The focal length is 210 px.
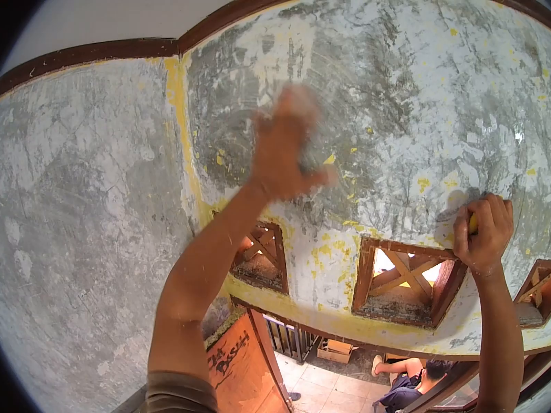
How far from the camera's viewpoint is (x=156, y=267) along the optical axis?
17.21 inches

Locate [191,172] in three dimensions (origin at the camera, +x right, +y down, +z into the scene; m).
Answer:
(-0.213, -0.085, 0.502)

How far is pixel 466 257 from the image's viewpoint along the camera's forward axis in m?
0.182

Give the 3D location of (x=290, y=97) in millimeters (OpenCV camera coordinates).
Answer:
(20, -169, 299)

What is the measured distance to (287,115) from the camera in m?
0.312

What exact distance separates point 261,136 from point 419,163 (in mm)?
252

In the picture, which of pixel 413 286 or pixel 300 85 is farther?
pixel 413 286

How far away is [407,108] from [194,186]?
0.490 metres

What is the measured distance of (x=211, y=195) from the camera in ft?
1.633

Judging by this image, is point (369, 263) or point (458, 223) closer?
point (458, 223)

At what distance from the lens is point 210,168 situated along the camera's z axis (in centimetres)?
46.2

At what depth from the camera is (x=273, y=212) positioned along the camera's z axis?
407mm

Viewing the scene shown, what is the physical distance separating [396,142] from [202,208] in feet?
1.548

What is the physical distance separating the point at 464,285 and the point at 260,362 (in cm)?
84.6

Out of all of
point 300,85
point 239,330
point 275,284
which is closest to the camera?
point 300,85

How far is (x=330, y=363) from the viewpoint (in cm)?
204.2

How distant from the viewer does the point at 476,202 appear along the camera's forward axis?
165 mm

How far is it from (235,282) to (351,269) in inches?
14.90

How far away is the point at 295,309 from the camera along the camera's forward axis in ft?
1.622

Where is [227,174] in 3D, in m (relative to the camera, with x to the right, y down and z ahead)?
(-0.103, -0.067, 0.438)

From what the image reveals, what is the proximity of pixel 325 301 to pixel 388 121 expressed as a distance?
0.376 m

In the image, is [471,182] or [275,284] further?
[275,284]

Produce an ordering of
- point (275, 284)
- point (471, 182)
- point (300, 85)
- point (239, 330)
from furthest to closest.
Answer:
point (239, 330) → point (275, 284) → point (300, 85) → point (471, 182)
